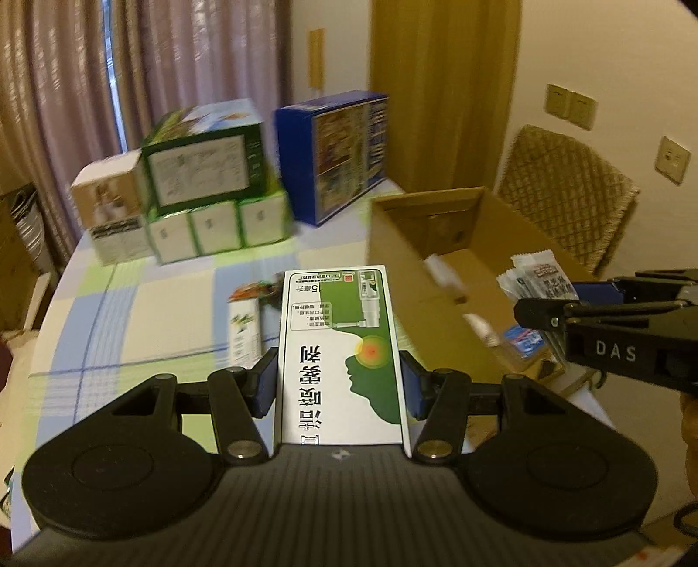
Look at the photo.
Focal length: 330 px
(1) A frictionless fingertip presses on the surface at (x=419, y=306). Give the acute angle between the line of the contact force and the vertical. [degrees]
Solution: 86 deg
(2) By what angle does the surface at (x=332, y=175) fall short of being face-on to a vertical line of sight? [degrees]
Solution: 88 deg
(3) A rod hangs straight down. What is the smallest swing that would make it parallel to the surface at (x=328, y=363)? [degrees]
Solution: 80 deg
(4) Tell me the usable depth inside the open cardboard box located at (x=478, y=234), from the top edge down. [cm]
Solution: 12.7 cm
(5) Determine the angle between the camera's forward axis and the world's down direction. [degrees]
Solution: 48 deg
